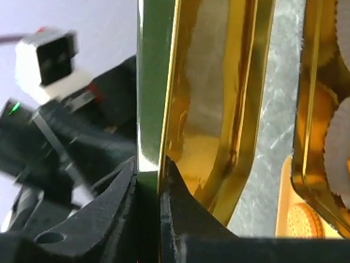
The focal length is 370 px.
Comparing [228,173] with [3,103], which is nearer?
[228,173]

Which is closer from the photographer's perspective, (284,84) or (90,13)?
(284,84)

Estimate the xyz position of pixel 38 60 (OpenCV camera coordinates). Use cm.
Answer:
(-11.9, -6.2, 31.5)

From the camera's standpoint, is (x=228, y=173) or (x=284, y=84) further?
(x=284, y=84)

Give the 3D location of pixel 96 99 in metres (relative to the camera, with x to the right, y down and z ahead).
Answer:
(-0.074, -0.031, 0.346)

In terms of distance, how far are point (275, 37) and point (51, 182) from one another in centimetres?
29.0

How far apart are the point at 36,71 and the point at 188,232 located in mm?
283

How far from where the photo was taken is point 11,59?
655 mm

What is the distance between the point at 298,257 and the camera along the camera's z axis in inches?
1.30

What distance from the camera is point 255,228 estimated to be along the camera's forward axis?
51.9cm

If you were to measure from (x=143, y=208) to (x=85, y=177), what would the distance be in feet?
0.64

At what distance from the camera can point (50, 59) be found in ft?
1.07

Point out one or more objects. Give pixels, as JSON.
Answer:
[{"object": "grip", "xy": [111, 240]}]

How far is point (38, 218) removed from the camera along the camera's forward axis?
0.39 metres

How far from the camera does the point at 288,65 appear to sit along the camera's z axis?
1.255 feet

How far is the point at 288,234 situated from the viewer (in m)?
0.39

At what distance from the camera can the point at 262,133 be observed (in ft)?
1.53

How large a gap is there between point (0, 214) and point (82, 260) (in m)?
0.83
